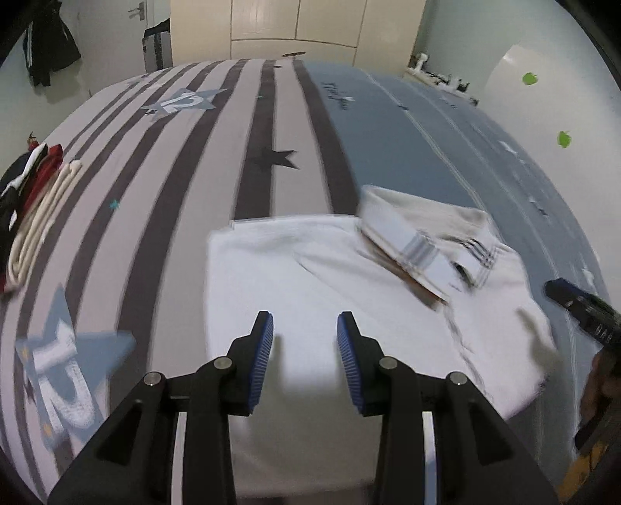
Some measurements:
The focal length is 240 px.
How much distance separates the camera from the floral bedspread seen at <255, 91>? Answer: no floral bedspread in this image
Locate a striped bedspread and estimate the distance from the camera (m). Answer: <186, 163>, 0.281 m
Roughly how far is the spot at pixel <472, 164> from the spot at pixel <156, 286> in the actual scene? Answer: 0.571 m
